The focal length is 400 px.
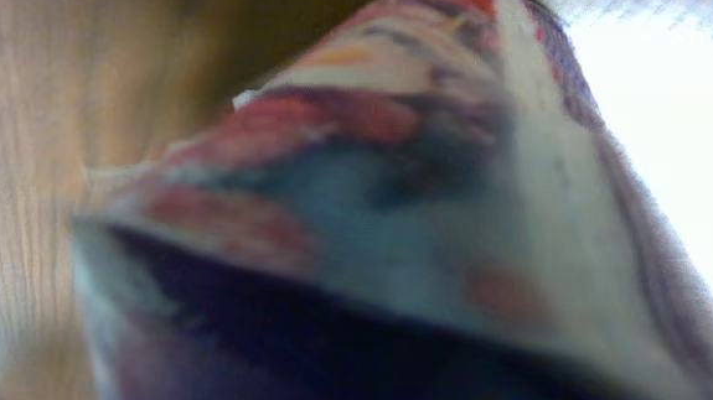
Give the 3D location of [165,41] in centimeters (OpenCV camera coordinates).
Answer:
(-6.2, -5.2, 13.1)

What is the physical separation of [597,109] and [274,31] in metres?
0.099

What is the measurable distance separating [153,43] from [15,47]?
0.055 meters

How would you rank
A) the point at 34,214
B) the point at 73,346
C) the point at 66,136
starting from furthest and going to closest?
the point at 73,346 → the point at 34,214 → the point at 66,136

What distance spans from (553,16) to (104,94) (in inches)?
5.95

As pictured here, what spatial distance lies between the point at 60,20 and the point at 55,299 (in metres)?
0.187

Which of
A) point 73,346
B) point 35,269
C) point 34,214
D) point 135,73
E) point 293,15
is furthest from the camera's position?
point 73,346

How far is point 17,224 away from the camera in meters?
0.204

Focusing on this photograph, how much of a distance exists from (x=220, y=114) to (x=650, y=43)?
5.21 inches

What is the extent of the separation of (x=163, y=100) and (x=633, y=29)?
14.8 centimetres

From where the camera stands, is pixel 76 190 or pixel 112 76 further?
pixel 76 190

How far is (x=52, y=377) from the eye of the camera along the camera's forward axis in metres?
0.319

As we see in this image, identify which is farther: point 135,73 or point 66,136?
point 66,136

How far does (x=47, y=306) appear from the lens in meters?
0.250

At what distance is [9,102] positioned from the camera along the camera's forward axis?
0.157 meters

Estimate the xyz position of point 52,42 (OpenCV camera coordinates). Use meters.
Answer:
(-0.106, -0.055, 0.138)

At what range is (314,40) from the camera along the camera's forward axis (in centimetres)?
12.3

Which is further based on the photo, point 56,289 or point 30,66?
point 56,289

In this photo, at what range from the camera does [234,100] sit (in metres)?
0.140

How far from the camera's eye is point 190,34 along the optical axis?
128 mm

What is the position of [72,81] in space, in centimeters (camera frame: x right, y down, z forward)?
(-10.4, -4.4, 14.6)

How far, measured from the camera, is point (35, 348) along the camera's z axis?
0.291 metres

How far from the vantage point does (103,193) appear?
0.179 metres
